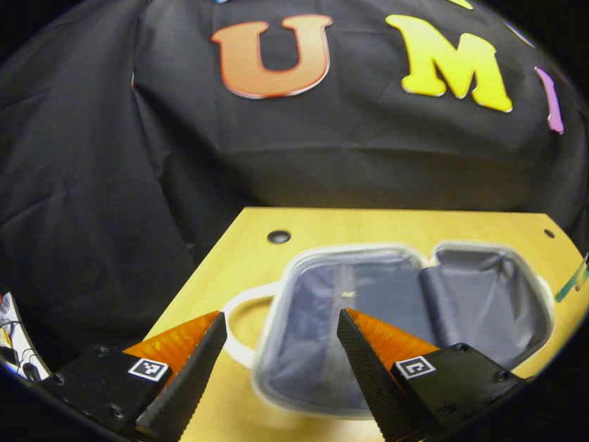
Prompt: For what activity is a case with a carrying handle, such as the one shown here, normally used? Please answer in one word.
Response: Travel

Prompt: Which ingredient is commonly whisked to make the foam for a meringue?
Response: Egg whites

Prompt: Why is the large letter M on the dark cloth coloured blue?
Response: The letter M is yellow rather than blue.

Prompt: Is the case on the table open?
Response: Yes, it is open.

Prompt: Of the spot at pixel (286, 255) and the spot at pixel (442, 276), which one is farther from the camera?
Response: spot at pixel (286, 255)

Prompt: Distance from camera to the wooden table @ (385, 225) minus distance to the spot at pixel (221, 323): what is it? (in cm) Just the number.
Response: 36.7

